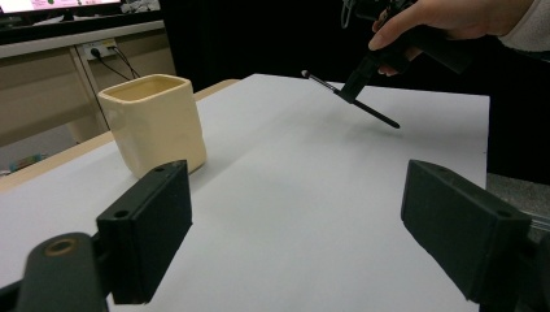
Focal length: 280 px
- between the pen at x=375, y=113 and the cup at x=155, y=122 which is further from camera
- The pen.
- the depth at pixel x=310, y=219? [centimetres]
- Around 27.5 cm.
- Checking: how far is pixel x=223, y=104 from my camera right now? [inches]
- Around 22.3 in.
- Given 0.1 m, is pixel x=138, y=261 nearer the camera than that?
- Yes.
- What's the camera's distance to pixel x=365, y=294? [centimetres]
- Around 20.5 cm.
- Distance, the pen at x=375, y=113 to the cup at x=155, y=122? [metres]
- Around 0.296 m.
